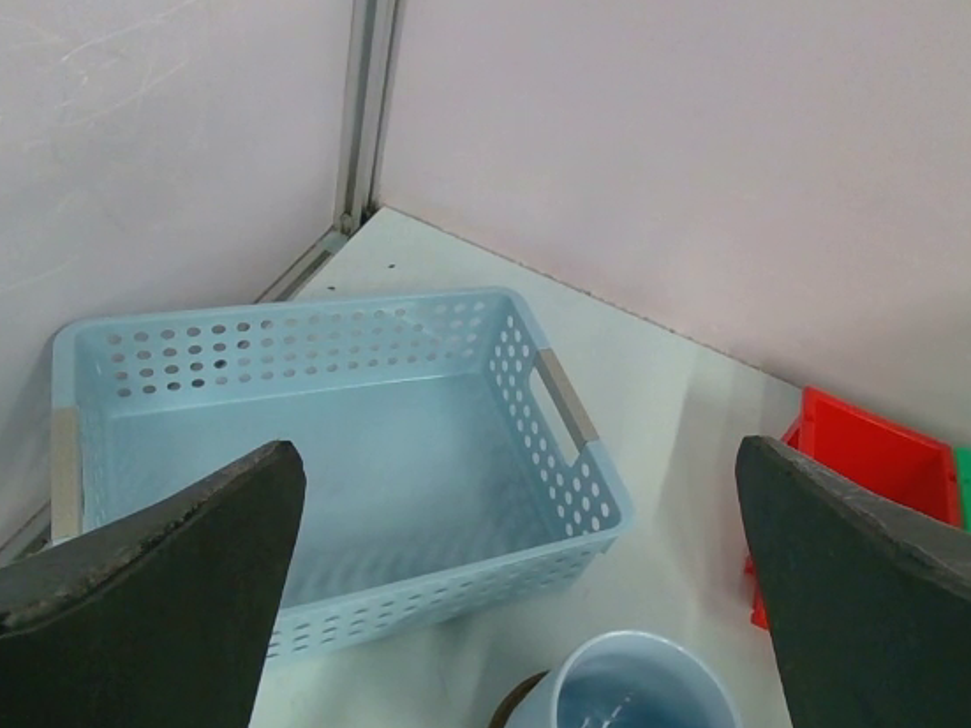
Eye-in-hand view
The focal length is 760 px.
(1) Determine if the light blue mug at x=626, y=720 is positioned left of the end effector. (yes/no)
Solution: No.
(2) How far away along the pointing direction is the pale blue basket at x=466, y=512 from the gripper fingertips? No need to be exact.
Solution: 0.18 meters.
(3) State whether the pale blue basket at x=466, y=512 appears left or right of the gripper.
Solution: Left.
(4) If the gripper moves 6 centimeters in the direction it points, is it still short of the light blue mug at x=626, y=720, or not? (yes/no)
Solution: No.
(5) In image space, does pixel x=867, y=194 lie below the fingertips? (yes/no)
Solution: No.
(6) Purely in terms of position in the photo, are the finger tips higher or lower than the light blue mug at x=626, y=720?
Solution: Higher.
